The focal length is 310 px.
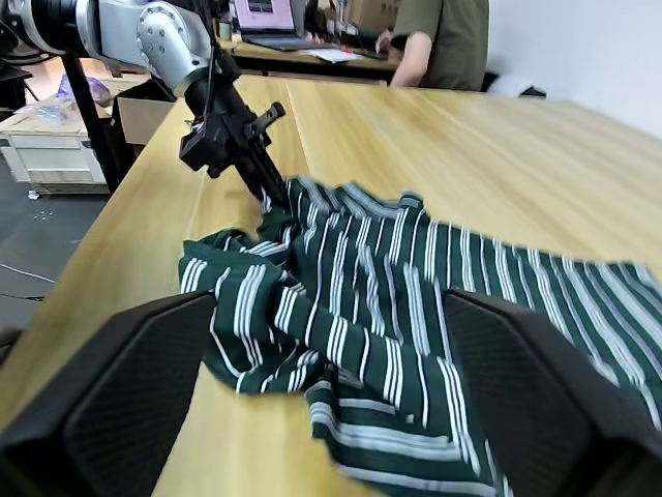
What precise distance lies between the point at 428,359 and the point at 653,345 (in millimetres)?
187

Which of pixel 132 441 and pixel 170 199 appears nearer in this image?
pixel 132 441

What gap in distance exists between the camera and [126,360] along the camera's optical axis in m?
0.06

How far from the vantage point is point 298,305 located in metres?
0.20

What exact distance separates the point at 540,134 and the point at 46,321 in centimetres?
85.1

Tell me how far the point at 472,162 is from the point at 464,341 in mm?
511

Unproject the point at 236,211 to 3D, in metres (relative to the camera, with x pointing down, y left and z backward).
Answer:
(-0.062, 0.105, -0.347)

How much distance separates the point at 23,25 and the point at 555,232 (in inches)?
22.30

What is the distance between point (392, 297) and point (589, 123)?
87.7 centimetres

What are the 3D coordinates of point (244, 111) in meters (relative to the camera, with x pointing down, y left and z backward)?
(-0.153, 0.085, -0.307)

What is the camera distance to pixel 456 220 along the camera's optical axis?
37.0cm

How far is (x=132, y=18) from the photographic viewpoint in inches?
10.40

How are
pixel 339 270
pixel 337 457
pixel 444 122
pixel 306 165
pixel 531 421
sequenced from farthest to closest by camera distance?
1. pixel 444 122
2. pixel 306 165
3. pixel 339 270
4. pixel 337 457
5. pixel 531 421

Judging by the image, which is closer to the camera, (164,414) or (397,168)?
(164,414)

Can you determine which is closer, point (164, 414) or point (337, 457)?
point (164, 414)

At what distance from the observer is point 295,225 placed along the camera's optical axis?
0.32 m

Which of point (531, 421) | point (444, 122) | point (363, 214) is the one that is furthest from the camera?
point (444, 122)

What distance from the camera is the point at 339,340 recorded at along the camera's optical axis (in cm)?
19.8

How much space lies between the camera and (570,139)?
65.9 cm

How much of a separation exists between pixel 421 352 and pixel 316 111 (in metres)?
0.60

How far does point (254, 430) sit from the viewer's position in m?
0.18

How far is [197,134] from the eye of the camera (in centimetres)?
28.1

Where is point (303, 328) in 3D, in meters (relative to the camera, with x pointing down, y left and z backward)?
(0.039, 0.018, -0.200)
